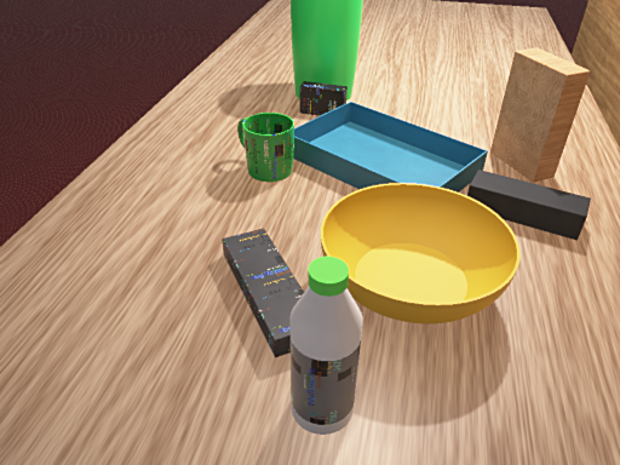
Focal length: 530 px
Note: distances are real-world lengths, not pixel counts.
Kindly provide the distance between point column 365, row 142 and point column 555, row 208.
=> 33.6 centimetres
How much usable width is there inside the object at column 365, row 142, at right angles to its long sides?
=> 16.7 centimetres
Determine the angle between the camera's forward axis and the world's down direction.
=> 53°
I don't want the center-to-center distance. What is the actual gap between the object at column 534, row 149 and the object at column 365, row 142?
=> 5.5 centimetres
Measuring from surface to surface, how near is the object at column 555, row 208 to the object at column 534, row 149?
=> 7.2 centimetres
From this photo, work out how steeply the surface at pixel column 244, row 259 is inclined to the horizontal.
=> 0°
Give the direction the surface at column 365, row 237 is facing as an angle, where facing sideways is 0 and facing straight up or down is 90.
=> 49°
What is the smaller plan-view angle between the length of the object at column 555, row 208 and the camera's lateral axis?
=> 28°
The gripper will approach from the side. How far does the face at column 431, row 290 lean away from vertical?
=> 90°
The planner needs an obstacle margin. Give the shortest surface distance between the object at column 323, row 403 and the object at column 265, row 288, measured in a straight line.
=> 4.1 centimetres
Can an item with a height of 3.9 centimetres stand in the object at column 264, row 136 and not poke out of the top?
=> Yes
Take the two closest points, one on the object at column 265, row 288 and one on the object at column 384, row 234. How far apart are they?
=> 3.5 centimetres
